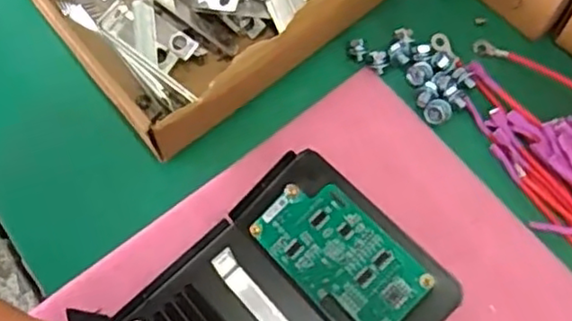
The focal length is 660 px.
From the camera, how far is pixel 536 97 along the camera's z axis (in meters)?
0.447

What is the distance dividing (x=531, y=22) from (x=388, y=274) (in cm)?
20.5

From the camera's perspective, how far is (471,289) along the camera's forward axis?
404mm

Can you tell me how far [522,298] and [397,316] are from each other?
8.5 cm

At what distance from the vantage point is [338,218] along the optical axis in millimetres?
386

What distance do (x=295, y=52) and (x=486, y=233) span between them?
0.161 m

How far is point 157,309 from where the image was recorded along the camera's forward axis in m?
0.396

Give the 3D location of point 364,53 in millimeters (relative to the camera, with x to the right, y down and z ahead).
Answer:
(54, -75, 458)

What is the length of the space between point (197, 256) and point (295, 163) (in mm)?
82

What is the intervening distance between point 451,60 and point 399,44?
0.116ft

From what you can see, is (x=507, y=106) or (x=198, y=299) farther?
(x=507, y=106)

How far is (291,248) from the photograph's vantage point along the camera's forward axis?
38.8 centimetres

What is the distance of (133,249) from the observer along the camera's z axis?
0.411m

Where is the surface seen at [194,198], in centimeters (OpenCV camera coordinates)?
(-6.0, 2.4, 42.4)

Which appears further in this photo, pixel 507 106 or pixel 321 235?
pixel 507 106

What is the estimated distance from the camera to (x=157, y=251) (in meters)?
0.417

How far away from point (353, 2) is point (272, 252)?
0.174m

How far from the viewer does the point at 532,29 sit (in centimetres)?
45.6

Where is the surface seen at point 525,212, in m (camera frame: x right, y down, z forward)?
(0.144, 0.030, 0.423)

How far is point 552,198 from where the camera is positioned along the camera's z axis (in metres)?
0.423
